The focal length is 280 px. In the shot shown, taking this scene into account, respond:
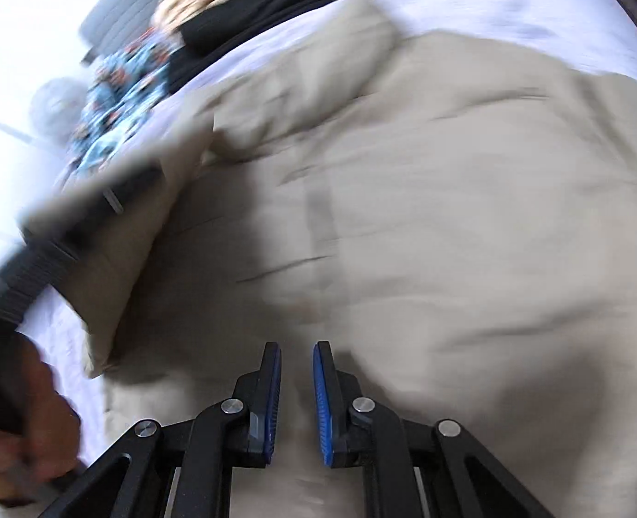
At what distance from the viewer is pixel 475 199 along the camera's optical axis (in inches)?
4.86

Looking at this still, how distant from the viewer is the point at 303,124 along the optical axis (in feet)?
0.610

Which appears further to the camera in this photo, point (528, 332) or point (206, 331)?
point (206, 331)

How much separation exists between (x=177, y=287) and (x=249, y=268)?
7.4 centimetres

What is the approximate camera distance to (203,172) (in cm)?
23.5

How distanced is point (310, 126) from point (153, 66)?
69.5 cm

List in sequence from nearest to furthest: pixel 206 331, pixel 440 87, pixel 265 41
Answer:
1. pixel 440 87
2. pixel 206 331
3. pixel 265 41

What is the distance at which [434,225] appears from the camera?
0.427 feet

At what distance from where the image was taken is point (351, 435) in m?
0.064

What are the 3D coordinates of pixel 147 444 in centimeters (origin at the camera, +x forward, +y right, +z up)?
(5.2, -4.4, -4.8)

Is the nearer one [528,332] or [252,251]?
[528,332]

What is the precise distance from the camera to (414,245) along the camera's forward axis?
0.432 ft

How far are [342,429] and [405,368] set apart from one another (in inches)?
2.36

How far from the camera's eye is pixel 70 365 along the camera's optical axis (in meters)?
0.335

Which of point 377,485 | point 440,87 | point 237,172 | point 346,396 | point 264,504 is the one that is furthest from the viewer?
point 237,172

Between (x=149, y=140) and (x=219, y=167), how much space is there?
0.900 feet

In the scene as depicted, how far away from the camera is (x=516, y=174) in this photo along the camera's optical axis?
11.5cm

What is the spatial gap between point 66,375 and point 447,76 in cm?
66.7

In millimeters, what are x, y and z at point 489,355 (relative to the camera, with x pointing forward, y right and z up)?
(101, 74, -39)

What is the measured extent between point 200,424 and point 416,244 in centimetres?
11.7

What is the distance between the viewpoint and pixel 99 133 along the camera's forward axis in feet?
1.633

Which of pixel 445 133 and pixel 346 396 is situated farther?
pixel 445 133

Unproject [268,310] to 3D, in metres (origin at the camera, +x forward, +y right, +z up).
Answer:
(0.159, -0.028, -0.030)
